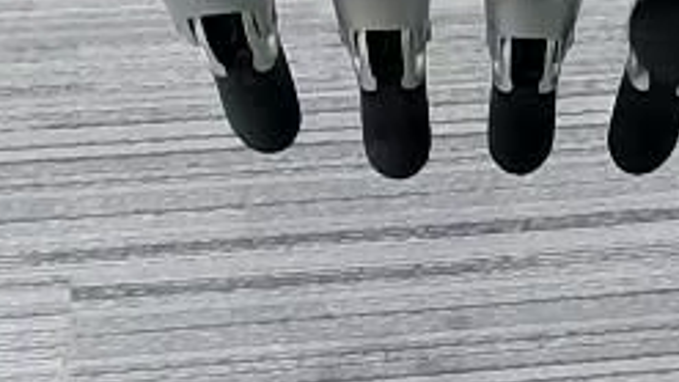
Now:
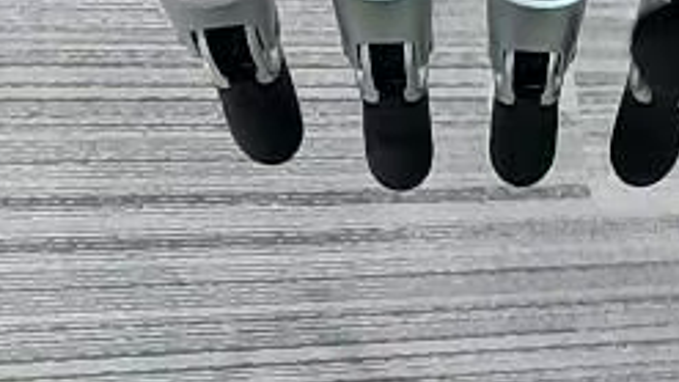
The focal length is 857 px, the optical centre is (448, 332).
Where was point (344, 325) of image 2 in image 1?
[483, 352]
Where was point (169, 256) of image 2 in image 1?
[318, 292]
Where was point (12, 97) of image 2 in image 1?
[174, 150]
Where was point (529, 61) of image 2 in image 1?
on the gripper
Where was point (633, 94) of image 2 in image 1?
on the gripper
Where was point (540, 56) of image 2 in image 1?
on the gripper
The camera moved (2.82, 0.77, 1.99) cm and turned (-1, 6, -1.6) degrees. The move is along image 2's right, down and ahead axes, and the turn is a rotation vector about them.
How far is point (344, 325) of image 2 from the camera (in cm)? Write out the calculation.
Match in image 1: (483, 352)
Lens distortion: small
Without the rotation = (483, 352) rotated by (1, -6, 1.6) degrees = (393, 337)
Disparity in x = 393 − 344 = 49 px
Pixels from centre = 393 − 448 = -55 px
Depth = (focal length × move right − pixels from centre × move ahead) ÷ disparity = (857 × 2.82 − (-55) × 1.99) ÷ 49 = (2416.74 − (-109.45)) ÷ 49 = 2526.19 ÷ 49 = 51.6 cm
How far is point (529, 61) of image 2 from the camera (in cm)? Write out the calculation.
Match in image 1: it moves with the camera, so can't triangulate
Depth ≈ 17.2 cm
